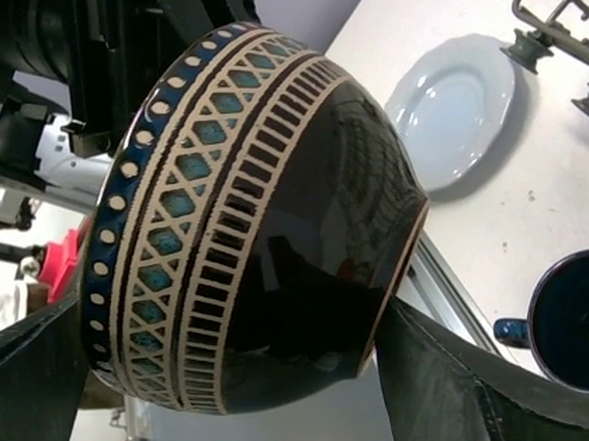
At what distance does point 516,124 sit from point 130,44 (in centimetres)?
34.4

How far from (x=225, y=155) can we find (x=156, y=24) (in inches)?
4.90

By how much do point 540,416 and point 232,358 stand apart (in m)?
0.06

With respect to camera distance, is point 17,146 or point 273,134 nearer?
point 273,134

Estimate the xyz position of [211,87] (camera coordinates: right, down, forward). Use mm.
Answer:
(-17, -28, 114)

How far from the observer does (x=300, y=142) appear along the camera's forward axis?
114mm

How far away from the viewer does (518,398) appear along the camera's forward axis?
80mm

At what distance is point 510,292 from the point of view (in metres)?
0.41

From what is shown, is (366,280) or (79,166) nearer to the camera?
(366,280)

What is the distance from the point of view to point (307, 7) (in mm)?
726

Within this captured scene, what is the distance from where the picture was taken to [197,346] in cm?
11.3

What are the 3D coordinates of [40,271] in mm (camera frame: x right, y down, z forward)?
(-637, 128, 1331)

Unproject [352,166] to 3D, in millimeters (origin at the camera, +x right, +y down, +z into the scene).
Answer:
(12, -12, 122)

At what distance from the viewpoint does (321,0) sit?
726mm

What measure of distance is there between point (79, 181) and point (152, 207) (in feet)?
1.52

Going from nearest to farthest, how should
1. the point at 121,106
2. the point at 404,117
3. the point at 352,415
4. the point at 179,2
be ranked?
the point at 179,2 < the point at 121,106 < the point at 352,415 < the point at 404,117

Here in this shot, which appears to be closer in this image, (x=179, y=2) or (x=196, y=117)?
(x=196, y=117)

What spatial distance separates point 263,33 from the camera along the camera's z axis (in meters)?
0.13

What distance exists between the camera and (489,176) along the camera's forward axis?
458 millimetres

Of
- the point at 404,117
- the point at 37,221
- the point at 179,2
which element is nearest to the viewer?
the point at 179,2

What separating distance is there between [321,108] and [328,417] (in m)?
0.44

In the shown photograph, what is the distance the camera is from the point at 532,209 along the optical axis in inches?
16.46

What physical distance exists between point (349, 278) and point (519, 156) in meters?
0.36
